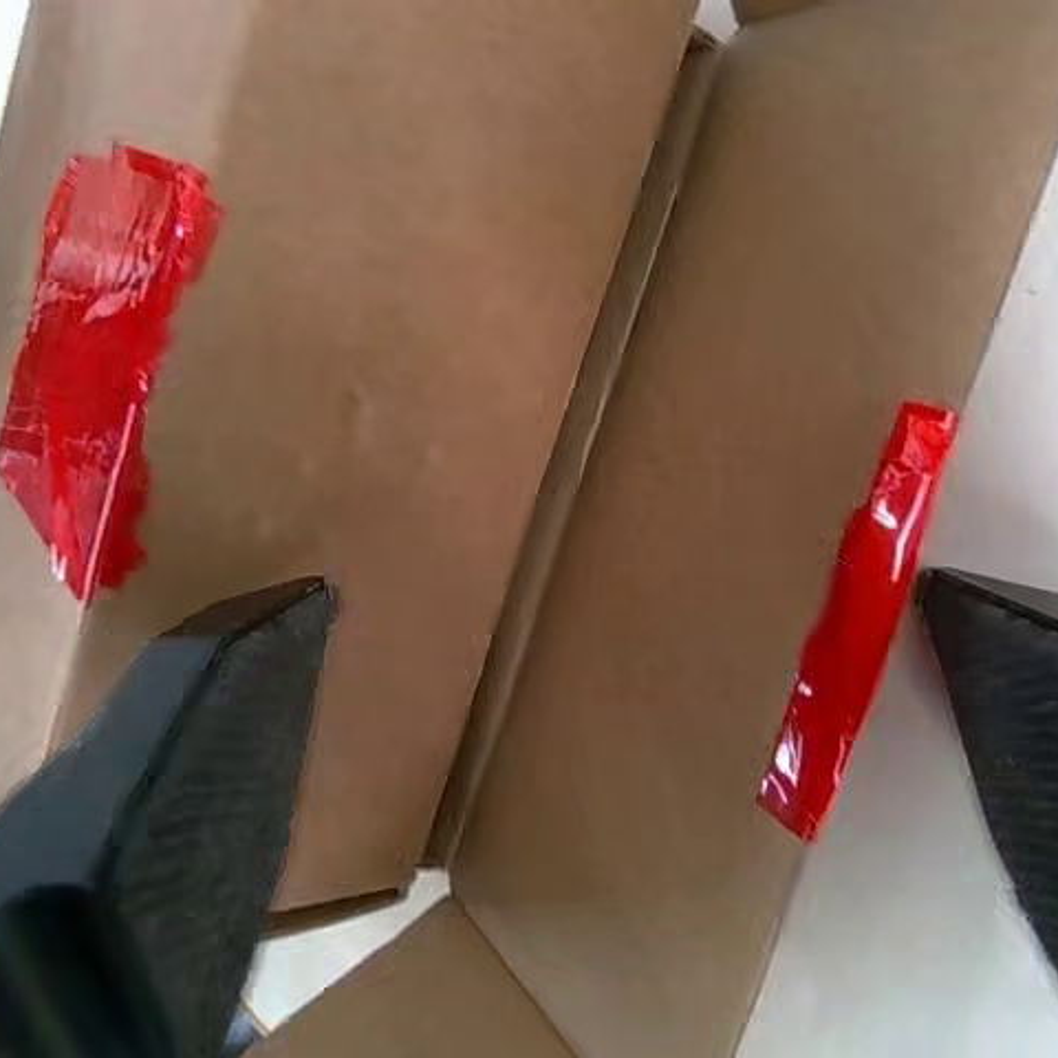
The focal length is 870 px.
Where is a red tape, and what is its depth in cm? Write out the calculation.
Location: (849, 644)
Opposite edges: (785, 826), (931, 405)
Size in pixels = √((931 − 785)² + (826 − 405)²) = 446 px
Physical size ≈ 4.5 cm
Distance from the camera = focal length × physical size / size in pixels = 870 × 4.5 / 446 = 8.8 cm
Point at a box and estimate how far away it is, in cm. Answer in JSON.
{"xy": [878, 137], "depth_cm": 10.3}
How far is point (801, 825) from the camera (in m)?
0.083
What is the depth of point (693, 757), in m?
0.105
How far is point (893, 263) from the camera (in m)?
0.099
